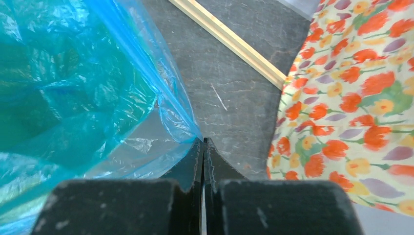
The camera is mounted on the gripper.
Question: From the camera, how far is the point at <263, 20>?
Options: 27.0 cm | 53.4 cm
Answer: 53.4 cm

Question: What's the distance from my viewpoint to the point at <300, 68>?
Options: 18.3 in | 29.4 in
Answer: 18.3 in

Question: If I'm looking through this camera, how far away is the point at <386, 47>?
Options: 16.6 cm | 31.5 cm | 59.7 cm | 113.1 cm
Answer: 31.5 cm

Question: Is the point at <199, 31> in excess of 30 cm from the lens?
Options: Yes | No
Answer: Yes

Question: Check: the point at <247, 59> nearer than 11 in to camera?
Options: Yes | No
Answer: No

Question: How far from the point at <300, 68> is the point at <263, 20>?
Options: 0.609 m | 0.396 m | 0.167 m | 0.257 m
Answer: 0.167 m

